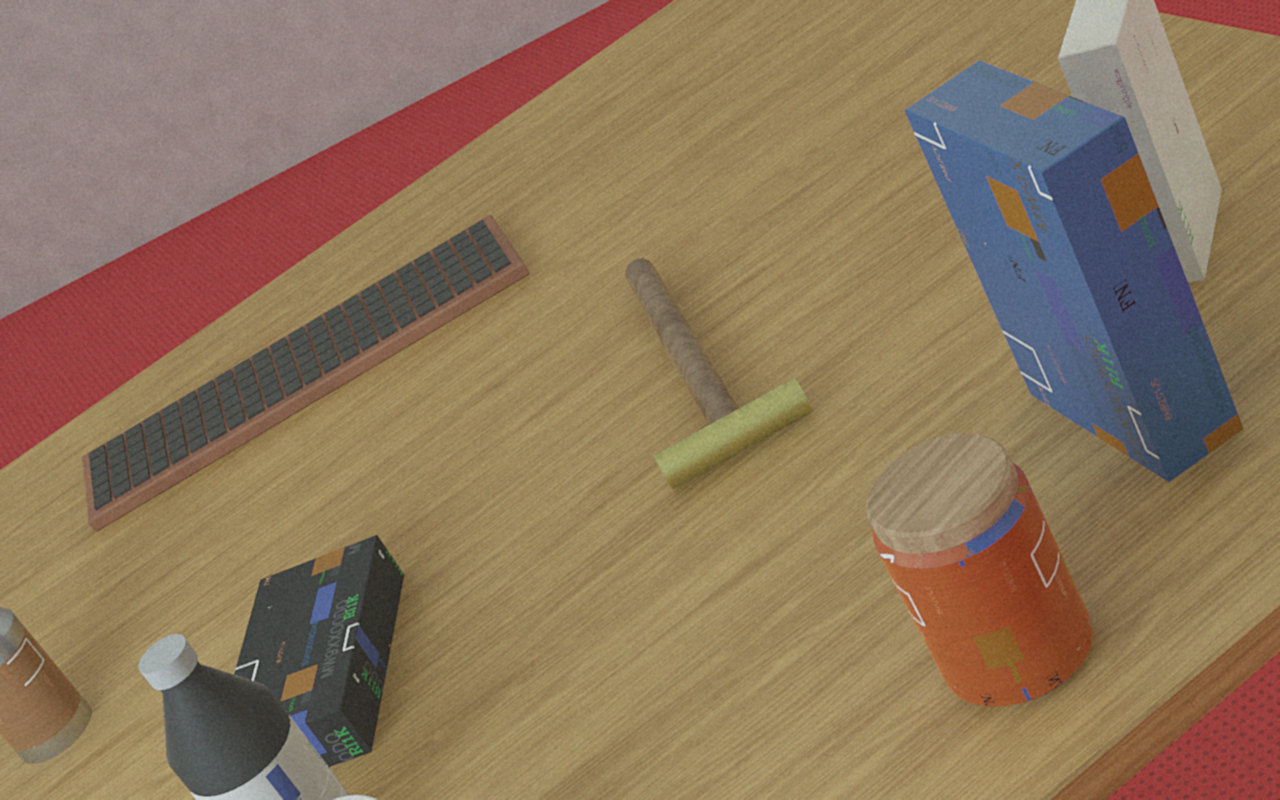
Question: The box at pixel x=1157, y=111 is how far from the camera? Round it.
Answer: The photo places the box at pixel x=1157, y=111 at a depth of 1.3m.

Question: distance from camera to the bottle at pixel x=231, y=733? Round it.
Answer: The photo places the bottle at pixel x=231, y=733 at a depth of 1.1m.

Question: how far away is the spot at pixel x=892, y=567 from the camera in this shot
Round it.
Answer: The distance from the camera to the spot at pixel x=892, y=567 is 1.1m.

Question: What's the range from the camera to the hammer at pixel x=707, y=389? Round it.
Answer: In camera coordinates, the hammer at pixel x=707, y=389 has a depth of 1.4m.

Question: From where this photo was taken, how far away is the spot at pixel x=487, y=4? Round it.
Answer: The spot at pixel x=487, y=4 has a depth from the camera of 4.8m.

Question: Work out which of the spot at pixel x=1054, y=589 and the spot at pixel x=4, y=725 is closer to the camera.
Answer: Of the spot at pixel x=1054, y=589 and the spot at pixel x=4, y=725, the shallower in depth is the spot at pixel x=1054, y=589.

